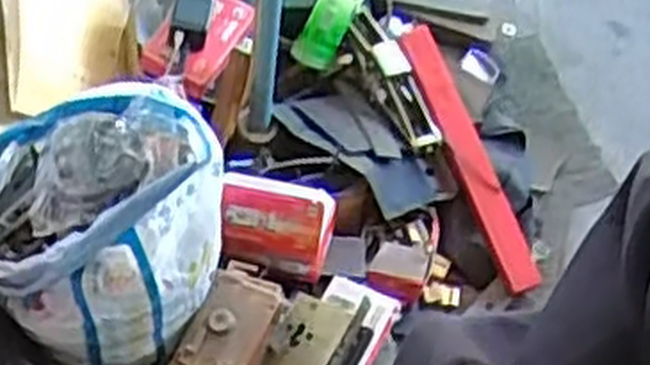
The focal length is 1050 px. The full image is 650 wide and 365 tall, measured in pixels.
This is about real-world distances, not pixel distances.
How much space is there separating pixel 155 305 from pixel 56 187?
169mm

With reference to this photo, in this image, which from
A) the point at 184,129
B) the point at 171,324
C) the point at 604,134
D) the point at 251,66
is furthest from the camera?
the point at 604,134

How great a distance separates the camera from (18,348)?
1152mm

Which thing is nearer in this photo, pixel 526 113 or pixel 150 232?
pixel 150 232

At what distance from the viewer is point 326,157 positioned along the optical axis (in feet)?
4.641

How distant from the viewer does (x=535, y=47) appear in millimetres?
1512

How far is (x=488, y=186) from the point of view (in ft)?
4.850

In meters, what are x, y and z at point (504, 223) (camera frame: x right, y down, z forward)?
(0.246, 0.057, 1.468)

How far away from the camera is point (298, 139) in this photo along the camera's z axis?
1.451 m

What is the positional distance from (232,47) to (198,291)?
1.061ft

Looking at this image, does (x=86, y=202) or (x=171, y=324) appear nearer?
(x=86, y=202)

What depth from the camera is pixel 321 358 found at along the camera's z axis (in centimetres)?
126.6

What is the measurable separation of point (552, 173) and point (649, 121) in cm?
14.6

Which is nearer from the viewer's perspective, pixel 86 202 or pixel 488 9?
pixel 86 202

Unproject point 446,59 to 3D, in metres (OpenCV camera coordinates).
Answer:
(0.167, -0.170, 1.489)

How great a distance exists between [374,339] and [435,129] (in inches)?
12.92

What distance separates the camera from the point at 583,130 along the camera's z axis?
1.501 metres

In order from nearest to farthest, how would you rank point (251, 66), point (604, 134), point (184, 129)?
point (184, 129) → point (251, 66) → point (604, 134)

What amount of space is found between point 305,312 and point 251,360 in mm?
99

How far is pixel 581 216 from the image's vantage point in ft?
4.822

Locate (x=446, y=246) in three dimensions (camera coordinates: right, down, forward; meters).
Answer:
(0.164, 0.088, 1.449)

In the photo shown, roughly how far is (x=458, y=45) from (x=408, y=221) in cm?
26.1

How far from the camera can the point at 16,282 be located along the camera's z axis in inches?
42.86
